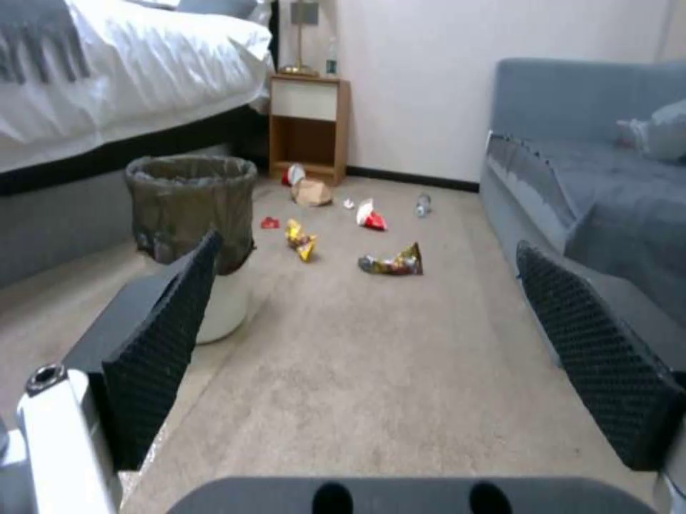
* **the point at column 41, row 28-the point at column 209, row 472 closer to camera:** The point at column 209, row 472.
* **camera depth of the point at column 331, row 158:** 2021 millimeters.
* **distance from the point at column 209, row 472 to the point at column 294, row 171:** 1432 millimeters.
